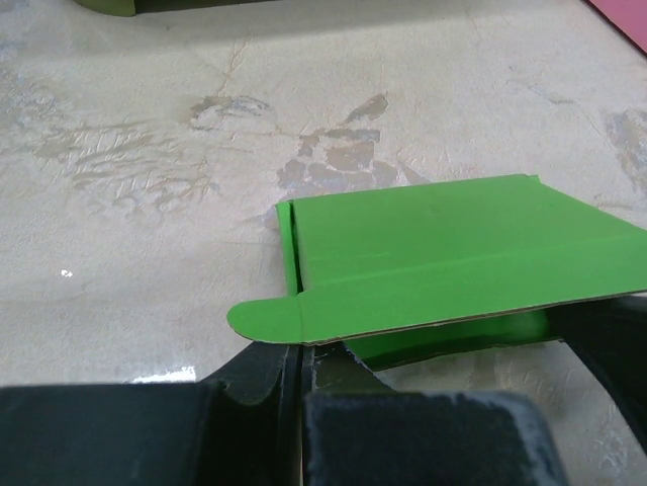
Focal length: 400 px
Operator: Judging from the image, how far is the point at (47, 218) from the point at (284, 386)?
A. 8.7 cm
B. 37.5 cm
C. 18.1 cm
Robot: C.
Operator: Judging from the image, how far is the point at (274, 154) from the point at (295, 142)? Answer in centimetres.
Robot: 1.5 cm
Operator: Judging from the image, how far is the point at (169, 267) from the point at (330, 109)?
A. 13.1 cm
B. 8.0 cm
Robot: A.
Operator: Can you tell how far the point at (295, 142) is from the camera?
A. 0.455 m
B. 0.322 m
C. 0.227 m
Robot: C.
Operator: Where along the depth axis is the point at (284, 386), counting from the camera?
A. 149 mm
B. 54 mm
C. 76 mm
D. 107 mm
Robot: C.
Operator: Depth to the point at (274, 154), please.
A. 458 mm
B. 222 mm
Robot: B.
